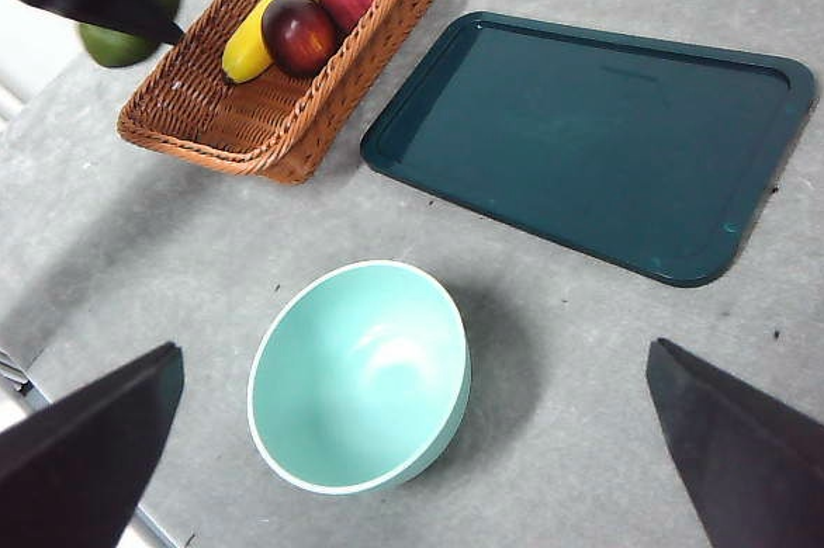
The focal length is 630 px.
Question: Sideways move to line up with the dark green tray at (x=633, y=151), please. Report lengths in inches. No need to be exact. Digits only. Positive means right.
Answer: 5

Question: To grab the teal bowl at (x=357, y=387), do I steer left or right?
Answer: left

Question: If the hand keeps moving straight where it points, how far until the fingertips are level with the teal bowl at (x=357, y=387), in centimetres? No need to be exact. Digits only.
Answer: 20

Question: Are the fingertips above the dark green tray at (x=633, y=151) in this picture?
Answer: no

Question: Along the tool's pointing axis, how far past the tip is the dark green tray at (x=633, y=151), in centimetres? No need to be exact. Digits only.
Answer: 27

